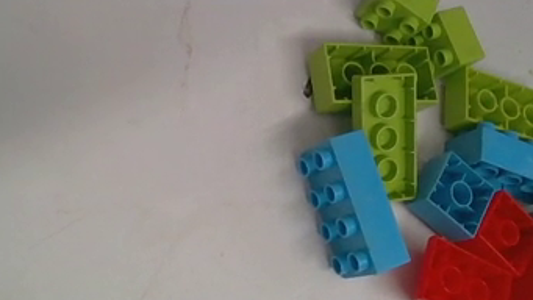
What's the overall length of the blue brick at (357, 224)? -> 2.4 inches
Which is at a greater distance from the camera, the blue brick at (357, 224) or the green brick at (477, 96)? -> the green brick
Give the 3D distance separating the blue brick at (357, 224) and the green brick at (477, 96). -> 4.4 inches
